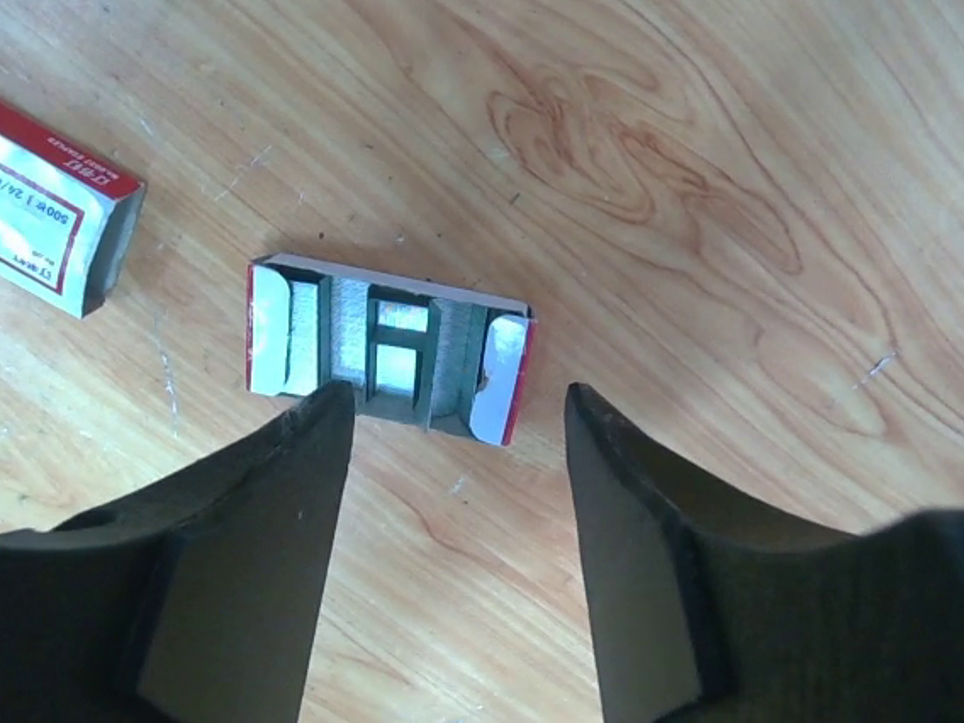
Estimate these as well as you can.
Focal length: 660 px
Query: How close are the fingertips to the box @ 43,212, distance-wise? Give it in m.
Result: 0.111 metres
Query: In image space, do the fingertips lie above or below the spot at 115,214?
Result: below
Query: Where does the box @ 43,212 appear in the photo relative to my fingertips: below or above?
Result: above
